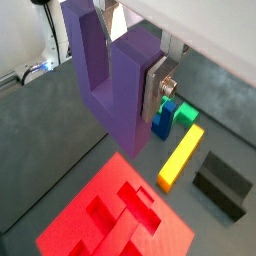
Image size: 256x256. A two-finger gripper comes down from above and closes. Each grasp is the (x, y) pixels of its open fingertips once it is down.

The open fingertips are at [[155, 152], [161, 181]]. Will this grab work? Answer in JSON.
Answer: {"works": false, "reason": "finger_hits_object"}

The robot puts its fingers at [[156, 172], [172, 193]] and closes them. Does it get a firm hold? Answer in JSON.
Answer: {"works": false, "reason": "off_balance"}

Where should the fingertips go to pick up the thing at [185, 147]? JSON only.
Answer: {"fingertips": [[172, 150], [189, 165]]}

